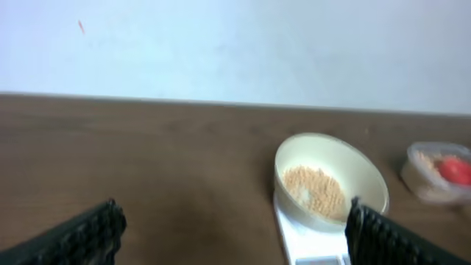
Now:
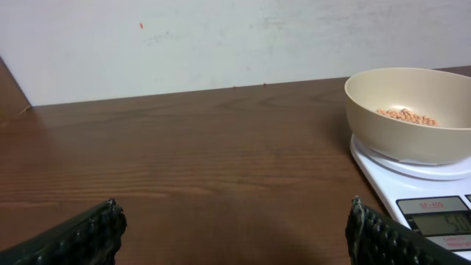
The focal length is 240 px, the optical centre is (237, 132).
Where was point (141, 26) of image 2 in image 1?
[80, 25]
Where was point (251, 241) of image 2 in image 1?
out of view
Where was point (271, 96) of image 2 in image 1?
[215, 120]
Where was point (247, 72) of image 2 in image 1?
[196, 89]
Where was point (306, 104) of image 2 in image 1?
[246, 135]
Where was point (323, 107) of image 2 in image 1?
[260, 141]
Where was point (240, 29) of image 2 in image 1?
[193, 49]
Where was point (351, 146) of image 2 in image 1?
[273, 198]
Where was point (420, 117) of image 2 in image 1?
[329, 180]
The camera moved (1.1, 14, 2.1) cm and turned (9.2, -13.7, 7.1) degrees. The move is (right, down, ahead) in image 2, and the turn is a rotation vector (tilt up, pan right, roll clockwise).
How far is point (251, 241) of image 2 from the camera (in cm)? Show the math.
Same point in image 1: out of view, so can't triangulate
Estimated depth ≈ 25.0 cm
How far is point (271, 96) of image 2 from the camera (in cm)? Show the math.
Same point in image 1: (215, 120)
Lens distortion: small
Without the rotation = (215, 120) rotated by (-9.2, 13.7, -7.1) degrees = (274, 158)
Parallax in y = 158 − 96 = 62 px
Pixels from centre = 158 − 132 = 26 px
Depth = (focal length × move down − pixels from centre × move ahead) ÷ parallax = (240 × 14 − 26 × 2.1) ÷ 62 = (3360 − 54.6) ÷ 62 = 3305.4 ÷ 62 = 53.3 cm
